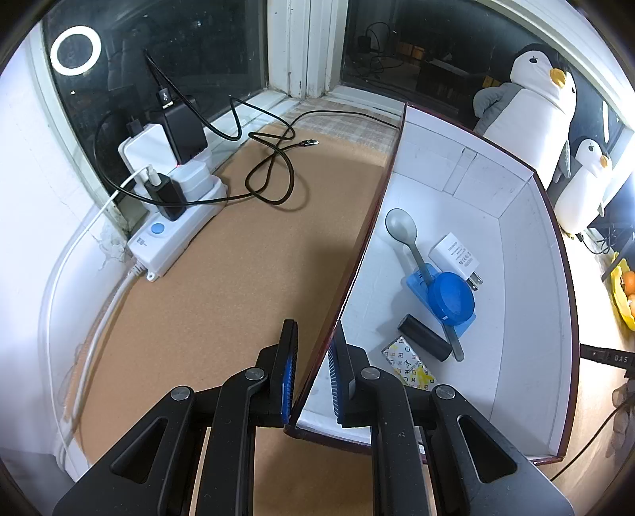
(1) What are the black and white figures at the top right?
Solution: Penguin plush toys
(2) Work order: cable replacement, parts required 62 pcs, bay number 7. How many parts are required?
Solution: The work order requires 62 pcs.
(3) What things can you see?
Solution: There is a white-lined box holding a spoon, a charger and other small items, plus a power strip, black cables and toy penguins.
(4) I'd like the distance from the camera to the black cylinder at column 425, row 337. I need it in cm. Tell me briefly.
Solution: Maybe 18.0 centimeters.
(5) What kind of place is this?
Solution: It is a tan-topped surface beside dark windows.
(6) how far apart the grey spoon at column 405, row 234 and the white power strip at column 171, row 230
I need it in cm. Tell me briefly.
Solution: approx 23.4 centimeters
